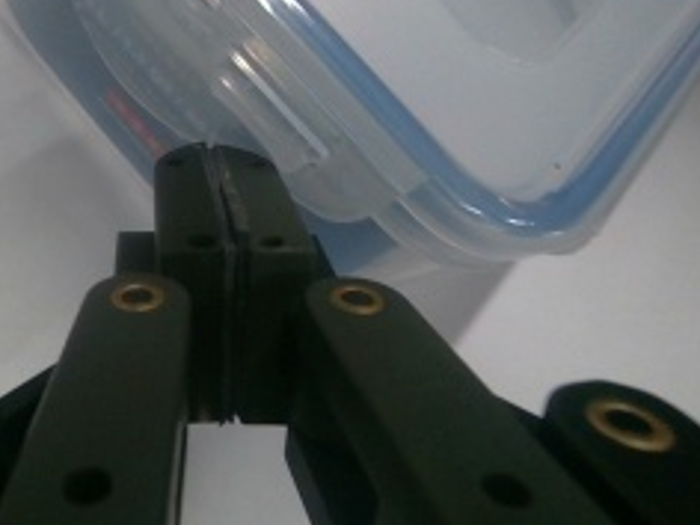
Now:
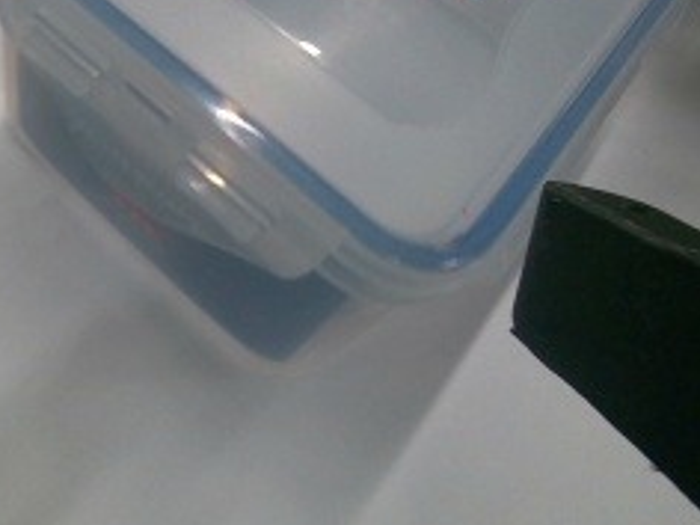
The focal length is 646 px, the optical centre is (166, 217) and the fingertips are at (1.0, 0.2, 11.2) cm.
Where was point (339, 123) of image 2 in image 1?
[420, 37]
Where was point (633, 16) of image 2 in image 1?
out of view
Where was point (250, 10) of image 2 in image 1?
out of view
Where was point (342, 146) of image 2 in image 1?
[422, 67]
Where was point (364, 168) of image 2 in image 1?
[443, 98]
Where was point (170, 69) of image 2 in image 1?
out of view
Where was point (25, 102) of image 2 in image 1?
out of view
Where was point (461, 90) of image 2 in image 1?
[555, 21]
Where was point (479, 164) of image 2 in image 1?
[574, 111]
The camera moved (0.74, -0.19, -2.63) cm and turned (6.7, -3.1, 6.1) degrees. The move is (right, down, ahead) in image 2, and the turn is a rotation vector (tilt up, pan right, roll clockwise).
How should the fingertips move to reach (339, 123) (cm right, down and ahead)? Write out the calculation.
Same point in image 1: (420, 37)
Lens distortion: small
With the camera's turn undone = (420, 37) rotated by (-6.7, 3.1, -6.1) degrees = (437, 86)
Disparity in x = 437 - 339 = 98 px
Pixels from centre = 437 - 166 = 271 px
Depth = (focal length * move right - pixels from centre * move ahead) / disparity = (646 * 0.74 - 271 * (-2.63)) / 98 = (478.04 - (-712.73)) / 98 = 1190.77 / 98 = 12.2 cm
Right of the camera = (x - centre x) * depth / focal length = (339 - 166) * 12.2 / 646 = 3.3 cm
Down from the camera = (y - centre y) * depth / focal length = (123 - 217) * 12.2 / 646 = -1.8 cm
Offset = (right, down, depth) - fingertips = (3.3, -1.8, 12.2) - (1.0, 0.2, 11.2) = (2.3, -2.0, 1.0) cm
Between the fingers? maybe
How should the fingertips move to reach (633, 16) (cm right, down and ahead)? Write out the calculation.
Same point in image 1: out of view, so can't triangulate
Depth by eye ~ 16.1 cm
Right of the camera ~ 11.8 cm
Down from the camera ~ -5.1 cm
Offset = (right, down, depth) - fingertips = (11.8, -5.1, 16.1) - (1.0, 0.2, 11.2) = (10.8, -5.3, 4.9) cm
Between the fingers? no
